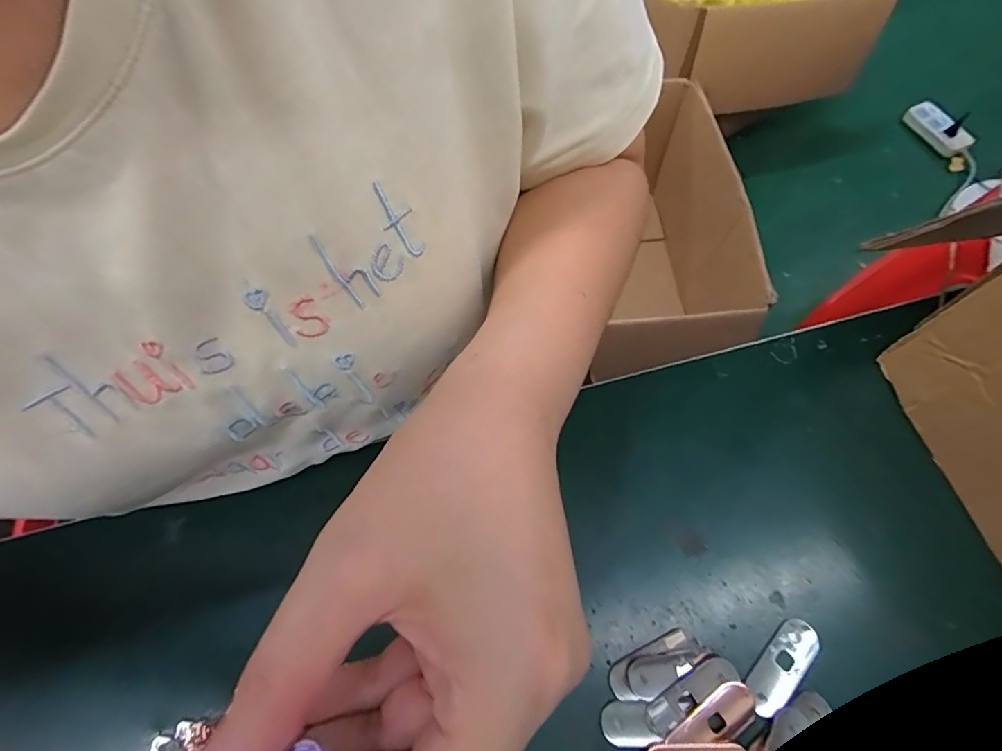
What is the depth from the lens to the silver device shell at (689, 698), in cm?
24.5
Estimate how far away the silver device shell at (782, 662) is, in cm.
24.9
